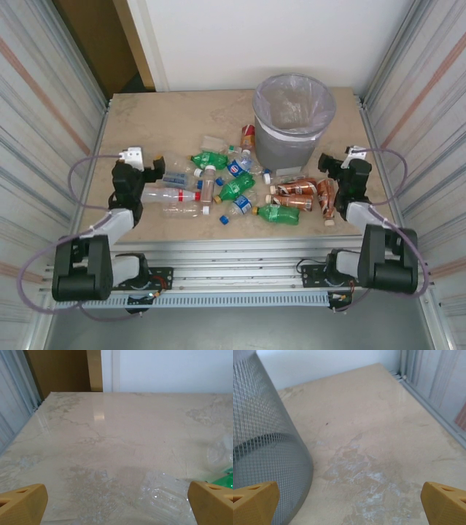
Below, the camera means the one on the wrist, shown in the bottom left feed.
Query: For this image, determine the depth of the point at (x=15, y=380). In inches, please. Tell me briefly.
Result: Depth: 16.4 inches.
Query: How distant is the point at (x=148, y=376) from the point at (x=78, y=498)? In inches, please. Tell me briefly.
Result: roughly 18.3 inches
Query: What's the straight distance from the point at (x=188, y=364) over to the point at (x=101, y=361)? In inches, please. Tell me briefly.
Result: It comes to 11.6 inches.
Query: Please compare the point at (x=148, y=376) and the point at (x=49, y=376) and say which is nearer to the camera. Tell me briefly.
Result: The point at (x=148, y=376) is nearer.
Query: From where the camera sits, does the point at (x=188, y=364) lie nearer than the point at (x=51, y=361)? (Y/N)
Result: Y
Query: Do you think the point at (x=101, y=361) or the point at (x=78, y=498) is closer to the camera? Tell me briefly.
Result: That's the point at (x=78, y=498).
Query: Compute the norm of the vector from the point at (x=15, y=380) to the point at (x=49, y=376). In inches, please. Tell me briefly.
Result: ~39.8 inches
